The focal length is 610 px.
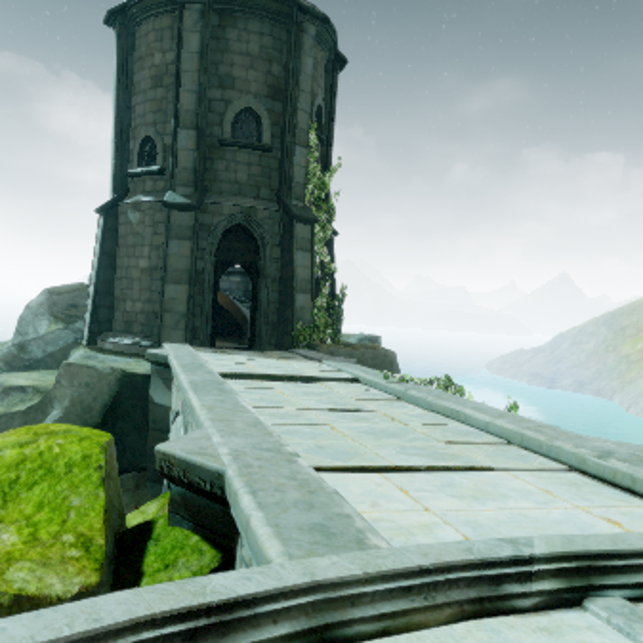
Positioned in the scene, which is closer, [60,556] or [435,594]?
[435,594]

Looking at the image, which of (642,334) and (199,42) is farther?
(642,334)

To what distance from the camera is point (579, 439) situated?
257 inches

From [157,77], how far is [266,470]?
1616cm

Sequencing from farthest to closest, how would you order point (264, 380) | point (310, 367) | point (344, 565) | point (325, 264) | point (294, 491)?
point (325, 264) > point (310, 367) > point (264, 380) > point (294, 491) > point (344, 565)

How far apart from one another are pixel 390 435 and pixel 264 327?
1112 cm

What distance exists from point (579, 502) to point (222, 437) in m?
3.03

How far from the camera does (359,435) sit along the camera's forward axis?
22.4 feet

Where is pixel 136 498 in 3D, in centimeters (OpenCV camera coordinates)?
(-446, 428, 1407)

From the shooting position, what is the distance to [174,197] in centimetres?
1688

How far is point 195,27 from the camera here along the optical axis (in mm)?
16900

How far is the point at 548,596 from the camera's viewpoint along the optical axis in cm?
288

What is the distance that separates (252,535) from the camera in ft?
10.7

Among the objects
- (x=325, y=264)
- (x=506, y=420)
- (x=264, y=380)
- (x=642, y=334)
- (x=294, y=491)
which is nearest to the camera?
(x=294, y=491)

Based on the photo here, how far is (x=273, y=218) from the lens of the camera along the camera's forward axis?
17808 millimetres

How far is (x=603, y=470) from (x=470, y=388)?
65748mm

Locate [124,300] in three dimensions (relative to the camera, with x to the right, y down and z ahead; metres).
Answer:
(-5.92, -0.57, 18.07)

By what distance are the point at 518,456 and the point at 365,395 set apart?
12.7 feet

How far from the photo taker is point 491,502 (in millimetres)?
4778

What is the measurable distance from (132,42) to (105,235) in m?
5.71

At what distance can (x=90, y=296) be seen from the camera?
18.7 m

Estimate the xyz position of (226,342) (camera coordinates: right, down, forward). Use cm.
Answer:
(-332, 79, 2069)

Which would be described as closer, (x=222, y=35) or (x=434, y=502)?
(x=434, y=502)
